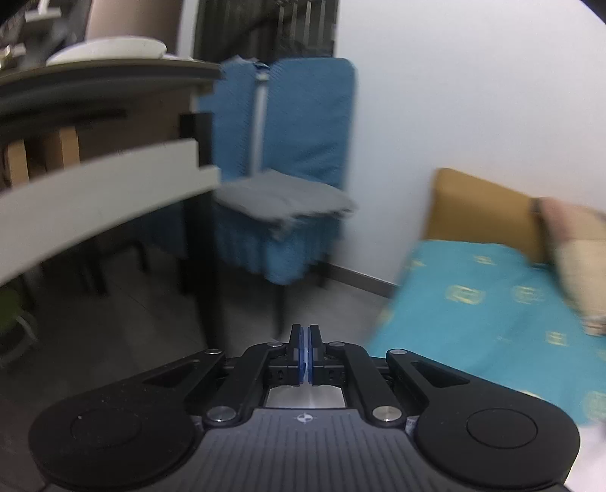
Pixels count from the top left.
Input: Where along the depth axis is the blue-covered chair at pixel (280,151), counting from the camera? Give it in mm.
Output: approximately 1024 millimeters
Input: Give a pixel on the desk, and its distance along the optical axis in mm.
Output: (94,181), 252 millimeters
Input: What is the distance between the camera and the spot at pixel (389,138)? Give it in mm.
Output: approximately 877 millimeters
